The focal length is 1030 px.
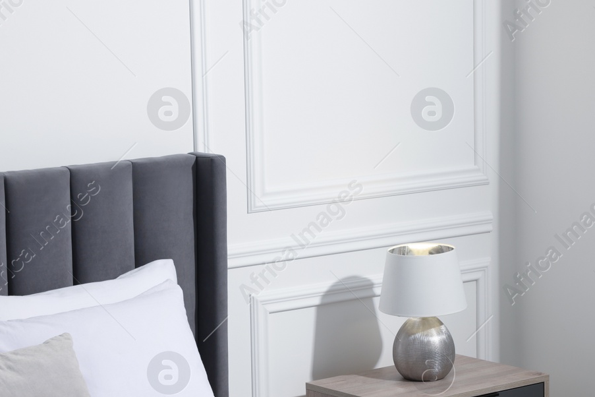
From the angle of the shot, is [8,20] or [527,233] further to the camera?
[527,233]

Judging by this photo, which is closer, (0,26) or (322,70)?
(0,26)

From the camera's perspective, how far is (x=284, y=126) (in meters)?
3.44

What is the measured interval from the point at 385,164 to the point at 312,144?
1.07 feet

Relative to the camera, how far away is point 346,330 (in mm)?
3614

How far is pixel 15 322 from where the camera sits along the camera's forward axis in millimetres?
2576

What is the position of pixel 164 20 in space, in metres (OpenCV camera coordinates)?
(-0.41, -0.54, 3.17)

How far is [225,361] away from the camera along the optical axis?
314 cm

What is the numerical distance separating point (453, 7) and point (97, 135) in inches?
58.3

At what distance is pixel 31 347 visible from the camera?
2.46 m

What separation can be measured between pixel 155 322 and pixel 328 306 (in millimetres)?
946

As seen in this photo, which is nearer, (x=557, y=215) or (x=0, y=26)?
(x=0, y=26)

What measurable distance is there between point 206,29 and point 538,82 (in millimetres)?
1373

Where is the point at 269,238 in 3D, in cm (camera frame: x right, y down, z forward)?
(-9, 13, 342)

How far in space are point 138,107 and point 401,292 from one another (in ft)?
3.34

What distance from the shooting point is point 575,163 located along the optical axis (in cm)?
381

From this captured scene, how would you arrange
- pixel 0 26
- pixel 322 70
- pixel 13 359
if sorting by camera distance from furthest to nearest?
pixel 322 70 → pixel 0 26 → pixel 13 359

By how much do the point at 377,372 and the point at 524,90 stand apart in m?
1.27

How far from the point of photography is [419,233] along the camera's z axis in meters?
3.76

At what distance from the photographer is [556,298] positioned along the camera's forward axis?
155 inches

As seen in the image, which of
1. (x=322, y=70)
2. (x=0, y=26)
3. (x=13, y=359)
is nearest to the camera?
(x=13, y=359)

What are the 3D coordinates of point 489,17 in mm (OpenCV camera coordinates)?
(727, -683, 3914)

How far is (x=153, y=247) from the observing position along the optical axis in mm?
3037
